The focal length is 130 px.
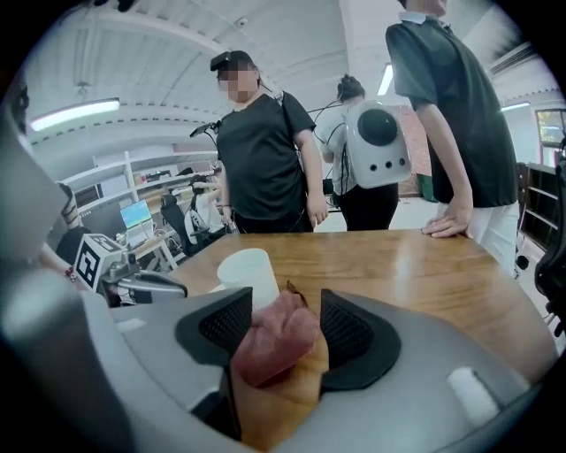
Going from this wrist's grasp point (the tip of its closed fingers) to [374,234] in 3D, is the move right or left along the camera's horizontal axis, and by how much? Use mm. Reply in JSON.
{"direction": "right", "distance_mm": 288}

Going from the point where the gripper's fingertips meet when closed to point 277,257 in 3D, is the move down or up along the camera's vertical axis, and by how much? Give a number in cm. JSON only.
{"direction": "down", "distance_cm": 4.5}

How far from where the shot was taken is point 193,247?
4.654 feet

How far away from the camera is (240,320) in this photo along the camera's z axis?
77 mm

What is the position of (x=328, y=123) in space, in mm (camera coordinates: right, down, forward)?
(241, -555, 613)

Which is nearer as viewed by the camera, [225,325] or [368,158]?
[225,325]

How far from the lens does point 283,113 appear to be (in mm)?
466

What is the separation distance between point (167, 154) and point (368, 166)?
111.99 inches

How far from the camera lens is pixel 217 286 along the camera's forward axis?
0.307 m

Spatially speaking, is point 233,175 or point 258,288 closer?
point 258,288

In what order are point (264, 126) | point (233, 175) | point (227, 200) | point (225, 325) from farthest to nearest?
point (227, 200), point (233, 175), point (264, 126), point (225, 325)

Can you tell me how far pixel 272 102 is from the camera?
0.444m

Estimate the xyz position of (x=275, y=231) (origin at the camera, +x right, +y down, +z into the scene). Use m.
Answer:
(-0.041, 0.032, 0.596)

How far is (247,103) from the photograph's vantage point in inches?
18.48

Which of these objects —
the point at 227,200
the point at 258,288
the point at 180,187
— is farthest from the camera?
the point at 180,187

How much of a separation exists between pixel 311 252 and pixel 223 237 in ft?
1.558

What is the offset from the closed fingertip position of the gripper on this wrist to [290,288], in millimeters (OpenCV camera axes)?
(19, 82, 154)

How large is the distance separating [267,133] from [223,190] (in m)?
0.422

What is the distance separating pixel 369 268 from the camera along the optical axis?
25.7cm

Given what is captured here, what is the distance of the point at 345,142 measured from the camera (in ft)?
2.008

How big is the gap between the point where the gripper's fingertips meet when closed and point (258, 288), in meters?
0.090

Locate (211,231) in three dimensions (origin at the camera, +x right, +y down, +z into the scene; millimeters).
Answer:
(-872, 86, 1480)

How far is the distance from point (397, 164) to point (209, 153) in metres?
3.138

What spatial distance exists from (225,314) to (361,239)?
403mm

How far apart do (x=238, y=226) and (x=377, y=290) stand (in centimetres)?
65.0

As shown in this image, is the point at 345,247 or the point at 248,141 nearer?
the point at 345,247

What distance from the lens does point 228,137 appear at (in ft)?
1.571
